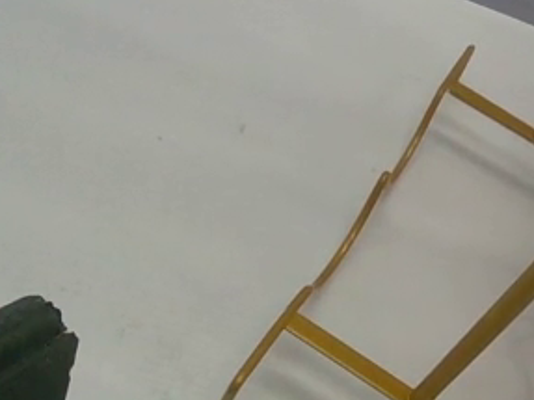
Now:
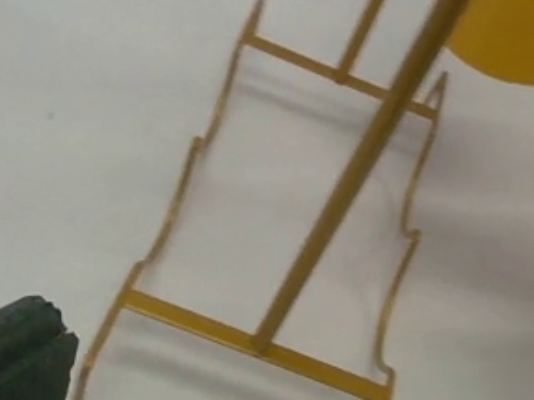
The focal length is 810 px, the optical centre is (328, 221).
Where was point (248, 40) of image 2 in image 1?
[450, 86]
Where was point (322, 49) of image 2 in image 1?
[526, 109]
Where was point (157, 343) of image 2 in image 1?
[306, 375]
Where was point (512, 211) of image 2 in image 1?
out of view
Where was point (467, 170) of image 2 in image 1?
out of view
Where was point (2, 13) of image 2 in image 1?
[215, 22]
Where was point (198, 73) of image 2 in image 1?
[393, 111]
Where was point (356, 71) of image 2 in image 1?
out of view
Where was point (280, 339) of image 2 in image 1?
out of view
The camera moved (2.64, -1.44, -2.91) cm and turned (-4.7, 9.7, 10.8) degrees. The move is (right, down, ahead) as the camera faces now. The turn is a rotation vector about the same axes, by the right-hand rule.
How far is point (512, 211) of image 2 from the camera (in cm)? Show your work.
In image 1: out of view, so can't triangulate
Depth ~ 61.1 cm
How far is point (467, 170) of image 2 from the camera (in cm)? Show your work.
In image 1: out of view, so can't triangulate
Depth ~ 62.3 cm
